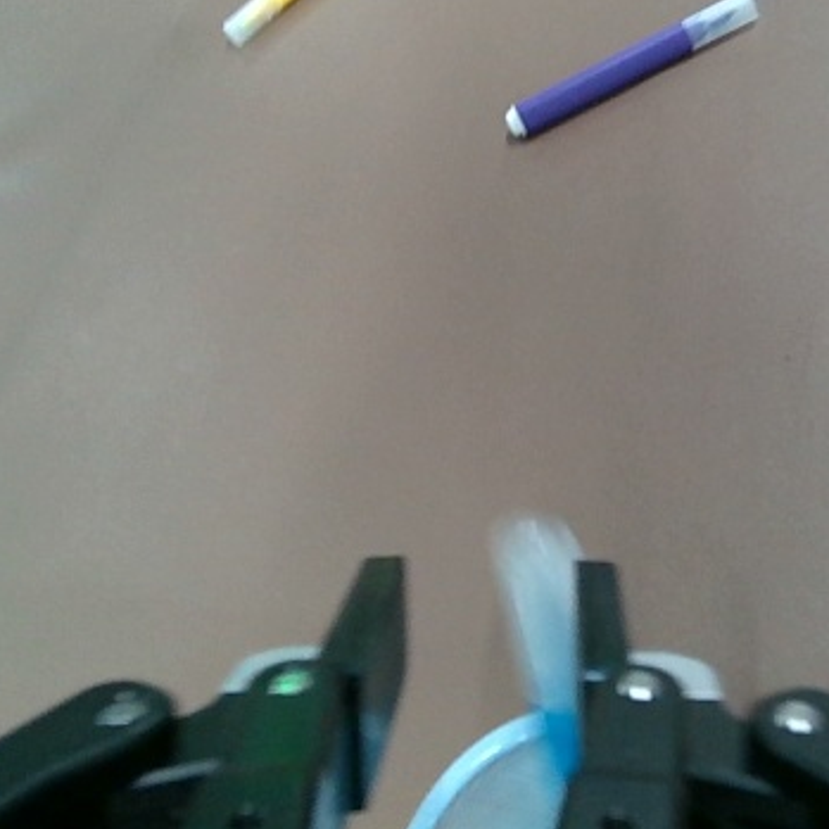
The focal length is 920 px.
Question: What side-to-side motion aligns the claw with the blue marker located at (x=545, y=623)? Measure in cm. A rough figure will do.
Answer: right by 1

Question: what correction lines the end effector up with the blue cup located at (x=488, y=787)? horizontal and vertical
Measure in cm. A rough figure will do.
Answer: left by 0, then down by 6

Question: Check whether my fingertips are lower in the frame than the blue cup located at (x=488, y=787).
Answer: no

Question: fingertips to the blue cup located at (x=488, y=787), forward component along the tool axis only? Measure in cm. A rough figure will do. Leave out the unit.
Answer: 4

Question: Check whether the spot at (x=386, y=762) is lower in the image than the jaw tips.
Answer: yes

